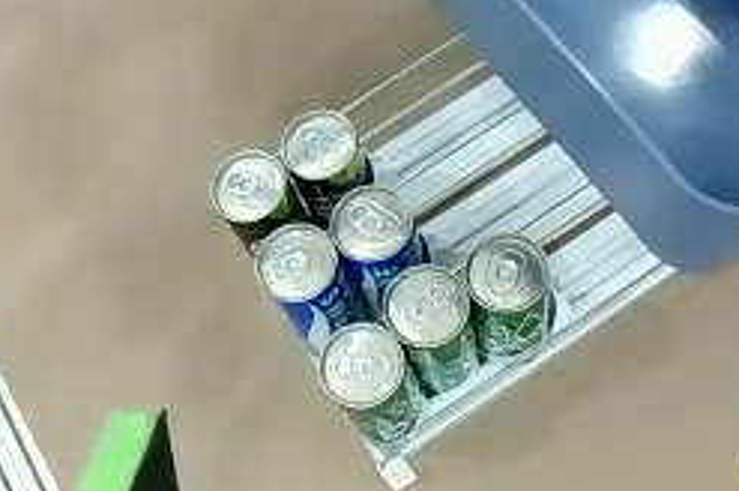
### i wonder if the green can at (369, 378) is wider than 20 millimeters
yep

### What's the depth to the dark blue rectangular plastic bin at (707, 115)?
562 millimeters

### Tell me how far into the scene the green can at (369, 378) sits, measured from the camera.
624 millimeters

